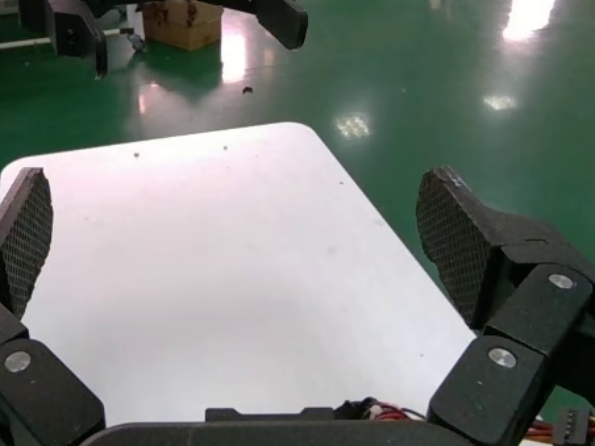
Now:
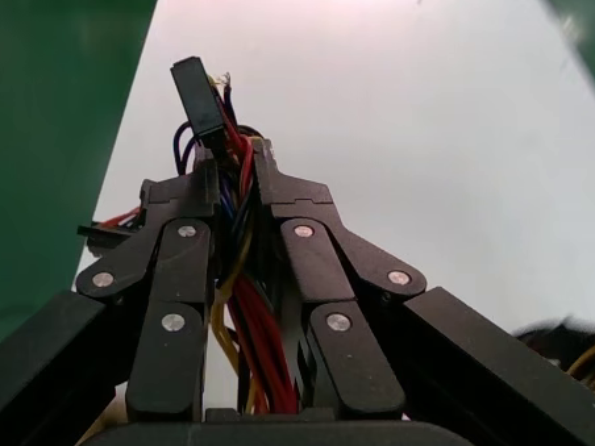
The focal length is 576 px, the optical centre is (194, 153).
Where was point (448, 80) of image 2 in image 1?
[261, 214]
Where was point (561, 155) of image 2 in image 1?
[359, 258]
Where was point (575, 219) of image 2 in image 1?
[381, 308]
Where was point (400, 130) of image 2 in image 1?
[234, 266]
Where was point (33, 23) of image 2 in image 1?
out of view
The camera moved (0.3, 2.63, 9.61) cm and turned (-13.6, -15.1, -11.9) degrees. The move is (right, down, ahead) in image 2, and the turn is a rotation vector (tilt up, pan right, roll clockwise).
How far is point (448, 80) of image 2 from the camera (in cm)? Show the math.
In image 1: (261, 214)
Lens distortion: small
Without the rotation = (261, 214) rotated by (13.6, 15.1, 11.9) degrees = (423, 106)
Parallax in y = 106 - 80 = 26 px
Pixels from centre = 106 - 153 = -47 px
Depth = (focal length * move down - pixels from centre * move ahead) / parallax = (576 * 2.63 - (-47) * 9.61) / 26 = (1514.88 - (-451.67)) / 26 = 1966.55 / 26 = 75.6 cm
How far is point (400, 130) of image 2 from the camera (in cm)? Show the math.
In image 1: (234, 266)
Lens distortion: small
Without the rotation = (234, 266) rotated by (13.6, 15.1, 11.9) degrees = (379, 152)
Parallax in y = 152 - 130 = 22 px
Pixels from centre = 152 - 153 = -1 px
Depth = (focal length * move down - pixels from centre * move ahead) / parallax = (576 * 2.63 - (-1) * 9.61) / 22 = (1514.88 - (-9.61)) / 22 = 1524.49 / 22 = 69.3 cm
